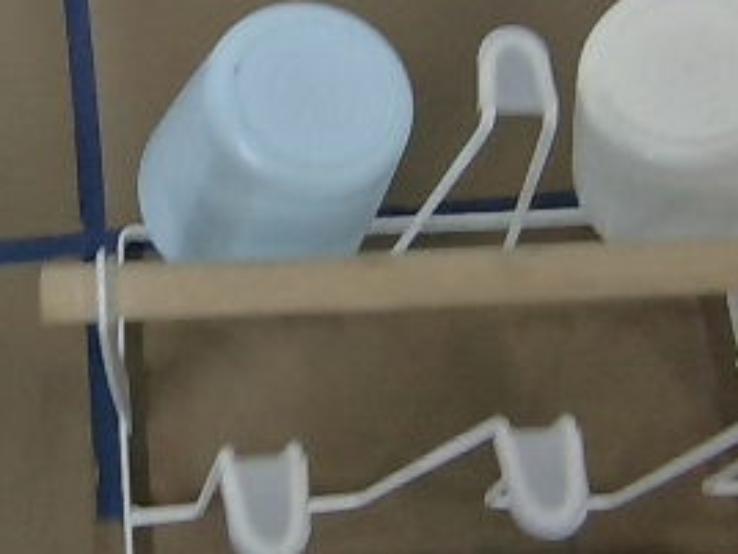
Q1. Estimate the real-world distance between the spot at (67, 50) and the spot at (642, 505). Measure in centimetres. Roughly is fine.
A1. Close to 27 cm.

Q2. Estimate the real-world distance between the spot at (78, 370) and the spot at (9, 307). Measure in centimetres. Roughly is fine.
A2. Close to 4 cm.

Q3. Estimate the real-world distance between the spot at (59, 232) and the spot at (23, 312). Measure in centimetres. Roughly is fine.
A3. Close to 3 cm.

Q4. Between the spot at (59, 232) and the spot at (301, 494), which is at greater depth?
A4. The spot at (59, 232) is further away.

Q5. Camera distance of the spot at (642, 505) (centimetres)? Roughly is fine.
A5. Roughly 48 cm.

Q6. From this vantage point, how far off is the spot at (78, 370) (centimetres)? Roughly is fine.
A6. 47 cm, roughly.

